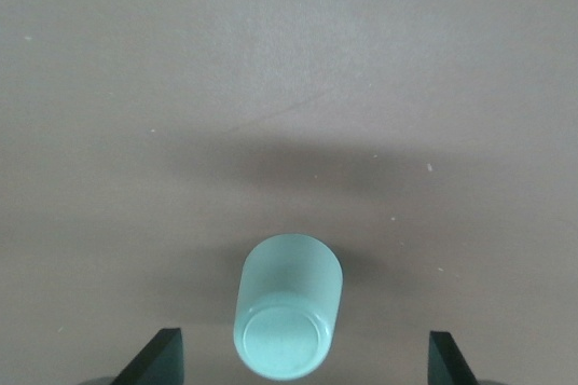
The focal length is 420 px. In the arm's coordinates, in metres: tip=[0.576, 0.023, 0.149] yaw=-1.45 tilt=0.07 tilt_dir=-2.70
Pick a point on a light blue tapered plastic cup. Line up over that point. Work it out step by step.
Light blue tapered plastic cup: pixel (290, 285)
Spot straight below the gripper: (316, 233)
Error right in the image ≈ -0.015 m
Error up in the image ≈ -0.012 m
Image right, in the arm's axes = (cos(yaw), sin(yaw)) = (cos(-1.45), sin(-1.45)) = (0.121, -0.993)
Image up, in the arm's axes = (-sin(yaw), cos(yaw)) = (0.993, 0.121)
Move = error right × image right + error up × image up = -0.015 × (0.121, -0.993) + (-0.012) × (0.993, 0.121) = (-0.014, 0.013) m
Target = tip + move = (0.576, 0.023) + (-0.014, 0.013) = (0.562, 0.036) m
Length of the move = √((-0.014)² + 0.013²) = 0.019 m
Lined up already (within 0.02 m)? 0.019 < 0.02, so yes
